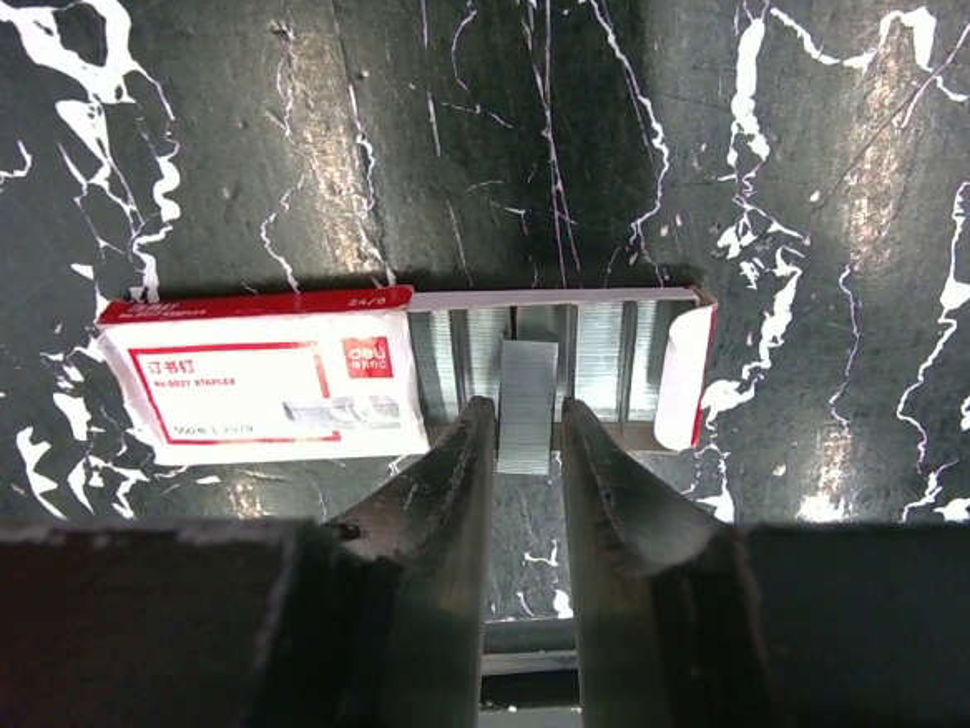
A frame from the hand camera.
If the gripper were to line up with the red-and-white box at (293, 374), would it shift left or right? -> left
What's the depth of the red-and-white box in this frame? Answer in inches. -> approximately 5.6 in
